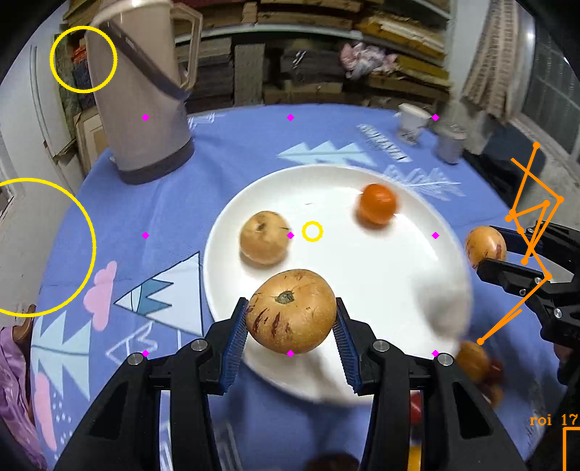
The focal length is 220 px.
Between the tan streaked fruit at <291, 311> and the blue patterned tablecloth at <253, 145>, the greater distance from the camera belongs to the blue patterned tablecloth.
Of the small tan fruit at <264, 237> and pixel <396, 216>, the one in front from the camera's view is the small tan fruit at <264, 237>.
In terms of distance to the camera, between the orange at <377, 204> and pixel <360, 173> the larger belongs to pixel <360, 173>.
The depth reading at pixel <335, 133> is 41.8 centimeters.
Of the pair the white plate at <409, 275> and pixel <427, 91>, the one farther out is pixel <427, 91>.
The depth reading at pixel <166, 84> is 20.8 centimeters.
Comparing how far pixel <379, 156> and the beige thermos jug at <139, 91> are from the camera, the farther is pixel <379, 156>.
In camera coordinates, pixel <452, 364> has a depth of 5.8 centimeters.
